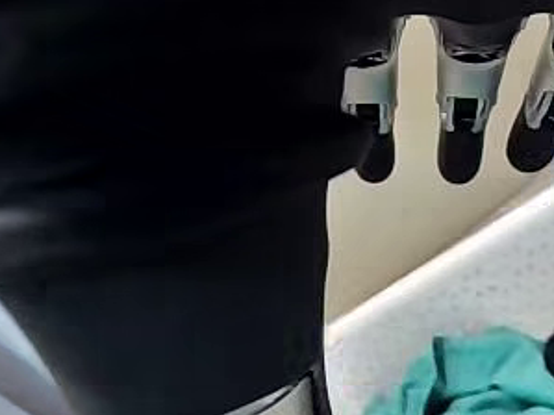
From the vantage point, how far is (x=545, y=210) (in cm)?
29.5

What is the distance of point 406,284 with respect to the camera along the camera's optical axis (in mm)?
337

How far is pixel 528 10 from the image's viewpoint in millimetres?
77

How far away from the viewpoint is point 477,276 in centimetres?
31.8

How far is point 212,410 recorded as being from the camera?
0.195 ft

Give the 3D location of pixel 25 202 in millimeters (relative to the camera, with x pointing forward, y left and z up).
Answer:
(53, 21, 0)

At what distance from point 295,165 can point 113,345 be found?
0.080 ft

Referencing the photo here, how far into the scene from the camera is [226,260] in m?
0.054

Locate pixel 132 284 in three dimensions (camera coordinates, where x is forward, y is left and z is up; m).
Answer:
(0.054, 0.013, -0.007)

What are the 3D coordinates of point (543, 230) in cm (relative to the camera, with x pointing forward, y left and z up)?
(29.8, -14.8, -1.1)

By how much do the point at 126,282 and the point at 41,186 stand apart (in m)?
0.010

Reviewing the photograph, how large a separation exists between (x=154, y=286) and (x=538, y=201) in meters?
0.286

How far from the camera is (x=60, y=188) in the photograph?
53 millimetres

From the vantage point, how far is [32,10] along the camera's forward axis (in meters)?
0.047

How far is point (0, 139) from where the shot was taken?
52mm
